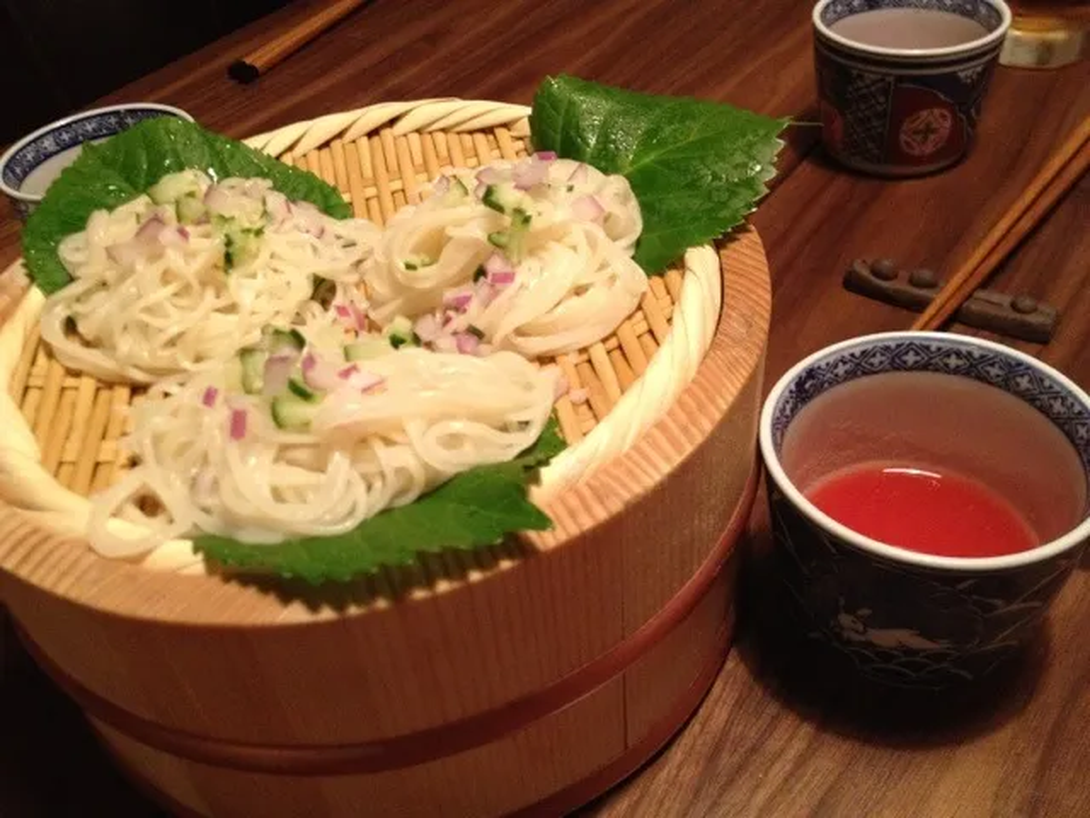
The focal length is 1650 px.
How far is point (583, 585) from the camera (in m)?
0.40
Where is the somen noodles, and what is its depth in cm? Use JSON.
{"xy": [314, 437], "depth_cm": 39.6}
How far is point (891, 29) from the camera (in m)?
0.68
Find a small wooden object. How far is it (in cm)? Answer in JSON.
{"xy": [969, 312], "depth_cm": 58.1}
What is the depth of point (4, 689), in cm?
49.8
